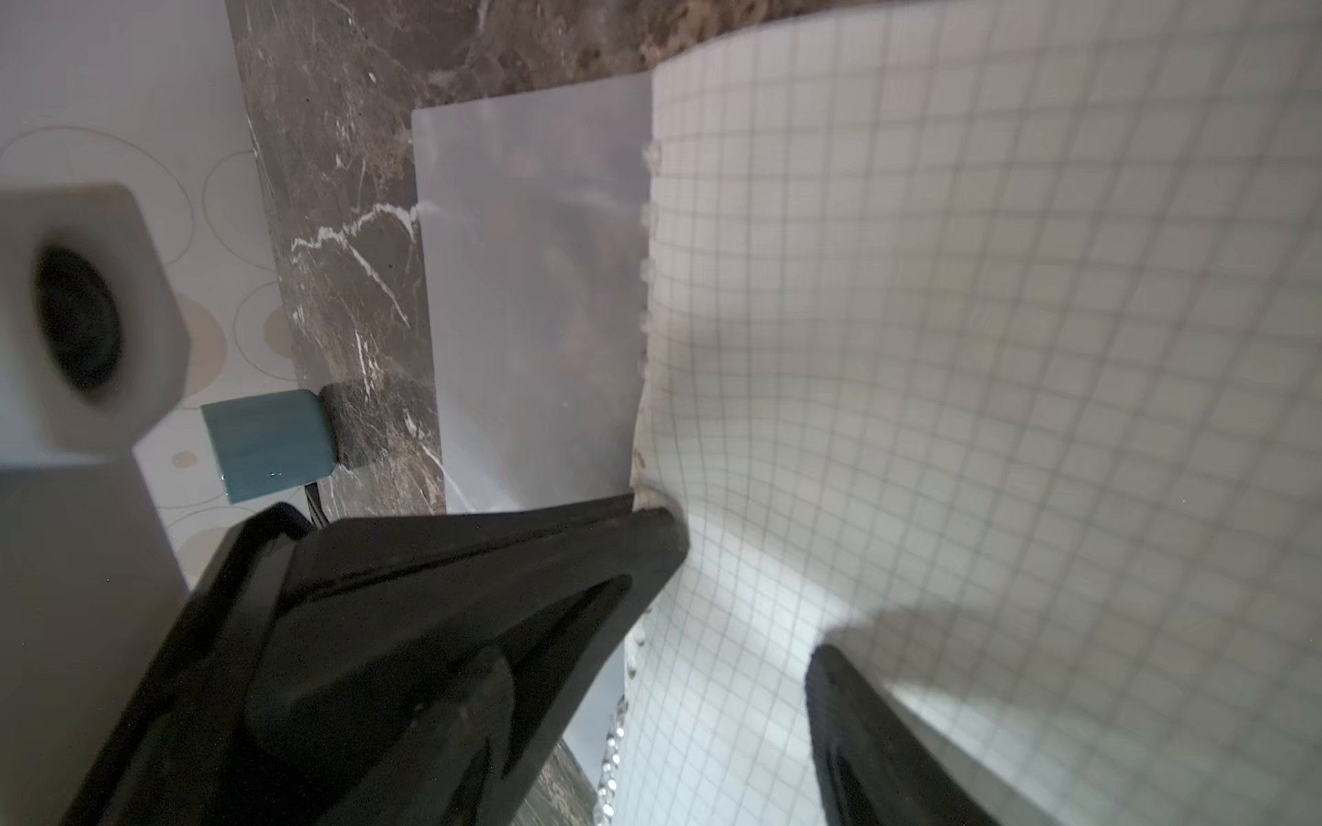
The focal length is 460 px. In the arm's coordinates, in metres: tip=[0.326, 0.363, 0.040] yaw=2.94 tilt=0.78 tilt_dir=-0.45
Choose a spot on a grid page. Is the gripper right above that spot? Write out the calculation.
Grid page: pixel (980, 442)
Where the gripper would land: (729, 614)
Offset right in the image ≈ 0.042 m
Offset up in the image ≈ 0.051 m
Image right, in the arm's axes = (cos(yaw), sin(yaw)) = (cos(2.94), sin(2.94)) = (-0.980, 0.200)
Image up, in the arm's axes = (-sin(yaw), cos(yaw)) = (-0.200, -0.980)
Move = offset right × image right + offset up × image up = 0.042 × (-0.980, 0.200) + 0.051 × (-0.200, -0.980) = (-0.051, -0.042) m
Goal = tip + move = (0.326, 0.363) + (-0.051, -0.042) = (0.275, 0.321) m
Distance to move = √((-0.051)² + (-0.042)²) = 0.066 m
Lined up (within 0.02 m)? 0.066 ≥ 0.02, so no
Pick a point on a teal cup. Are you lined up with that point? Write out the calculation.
Teal cup: pixel (273, 442)
Where the gripper would land: (729, 614)
Offset right in the image ≈ -0.397 m
Offset up in the image ≈ -0.051 m (as if seen from straight overhead; perspective puts the point's pixel above the landing spot)
Image right, in the arm's axes = (cos(yaw), sin(yaw)) = (cos(2.94), sin(2.94)) = (-0.980, 0.200)
Image up, in the arm's axes = (-sin(yaw), cos(yaw)) = (-0.200, -0.980)
Move = offset right × image right + offset up × image up = -0.397 × (-0.980, 0.200) + (-0.051) × (-0.200, -0.980) = (0.399, -0.029) m
Goal = tip + move = (0.326, 0.363) + (0.399, -0.029) = (0.725, 0.334) m
Distance to move = √(0.399² + (-0.029)²) = 0.400 m
Lined up (within 0.02 m)? 0.400 ≥ 0.02, so no
